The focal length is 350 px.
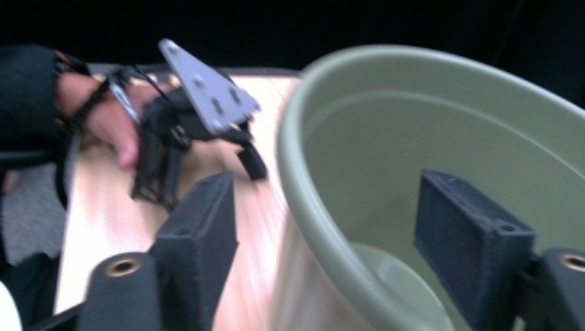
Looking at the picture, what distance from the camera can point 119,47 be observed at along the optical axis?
119.3 centimetres

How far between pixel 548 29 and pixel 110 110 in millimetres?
1578

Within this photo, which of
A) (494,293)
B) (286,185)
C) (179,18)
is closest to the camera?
(494,293)

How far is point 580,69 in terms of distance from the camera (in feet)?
4.133

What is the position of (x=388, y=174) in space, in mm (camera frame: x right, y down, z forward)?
(78, 7, 285)

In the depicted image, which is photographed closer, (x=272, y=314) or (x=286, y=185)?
(x=286, y=185)

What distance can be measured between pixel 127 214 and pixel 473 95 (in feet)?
1.005

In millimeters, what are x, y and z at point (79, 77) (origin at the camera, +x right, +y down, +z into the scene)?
(-206, -85, 340)

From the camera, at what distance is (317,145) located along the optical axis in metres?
0.220

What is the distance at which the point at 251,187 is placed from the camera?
0.379 meters

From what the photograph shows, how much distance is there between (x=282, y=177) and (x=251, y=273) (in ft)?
0.661

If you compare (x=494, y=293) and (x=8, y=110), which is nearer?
(x=494, y=293)

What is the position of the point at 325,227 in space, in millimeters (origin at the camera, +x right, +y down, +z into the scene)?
(11, 20, 111)

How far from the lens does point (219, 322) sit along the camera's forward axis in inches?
10.73

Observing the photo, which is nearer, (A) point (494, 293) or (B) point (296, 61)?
(A) point (494, 293)

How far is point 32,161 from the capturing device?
0.347 meters

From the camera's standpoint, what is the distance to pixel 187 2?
1159 millimetres

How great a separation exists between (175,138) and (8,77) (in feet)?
0.551

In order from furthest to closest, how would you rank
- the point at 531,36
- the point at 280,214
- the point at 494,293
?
the point at 531,36 → the point at 280,214 → the point at 494,293

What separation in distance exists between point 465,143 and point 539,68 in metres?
1.435

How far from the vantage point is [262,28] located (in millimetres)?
1302

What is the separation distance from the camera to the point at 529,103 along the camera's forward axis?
0.230 meters

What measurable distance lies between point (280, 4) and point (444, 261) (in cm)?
132.0
